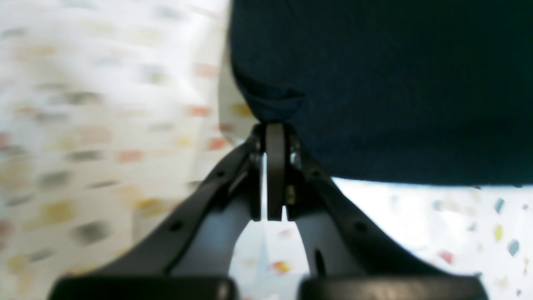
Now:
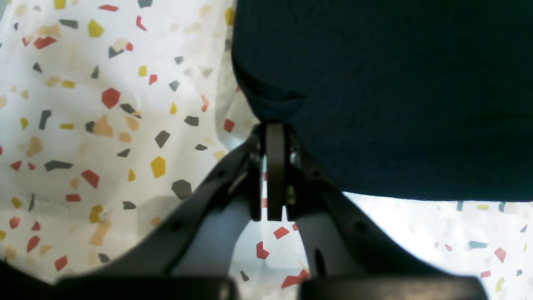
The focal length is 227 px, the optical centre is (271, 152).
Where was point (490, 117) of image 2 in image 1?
[421, 120]
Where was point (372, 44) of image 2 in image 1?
[293, 55]
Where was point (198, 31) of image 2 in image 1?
[106, 55]
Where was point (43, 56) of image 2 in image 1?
out of view
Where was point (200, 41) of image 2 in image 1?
[109, 67]
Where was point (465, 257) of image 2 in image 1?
hidden
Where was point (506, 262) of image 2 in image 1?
[452, 263]
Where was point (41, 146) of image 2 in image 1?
out of view
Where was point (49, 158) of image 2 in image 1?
out of view
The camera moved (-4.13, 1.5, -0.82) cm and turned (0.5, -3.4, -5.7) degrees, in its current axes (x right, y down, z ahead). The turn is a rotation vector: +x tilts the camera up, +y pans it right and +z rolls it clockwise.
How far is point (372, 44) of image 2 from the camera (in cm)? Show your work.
In image 1: (293, 55)
Lens distortion: small
With the camera's turn undone = (293, 55) rotated by (-0.5, 3.4, 5.7) degrees = (316, 60)
Parallax in x = 316 − 372 = -56 px
Pixels from centre = 316 − 271 = 45 px
Depth = (focal length × move right − pixels from centre × move ahead) / parallax = (227 × (-4.13) − 45 × (-0.82)) / (-56) = (-937.51 − (-36.9)) / (-56) = -900.61 / (-56) = 16.1 cm
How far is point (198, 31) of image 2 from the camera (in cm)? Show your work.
In image 1: (106, 55)
Lens distortion: small
With the camera's turn undone = (106, 55) rotated by (-0.5, 3.4, 5.7) degrees = (136, 46)
Parallax in x = 136 − 198 = -62 px
Pixels from centre = 136 − 271 = -135 px
Depth = (focal length × move right − pixels from centre × move ahead) / parallax = (227 × (-4.13) − (-135) × (-0.82)) / (-62) = (-937.51 − 110.7) / (-62) = -1048.21 / (-62) = 16.9 cm
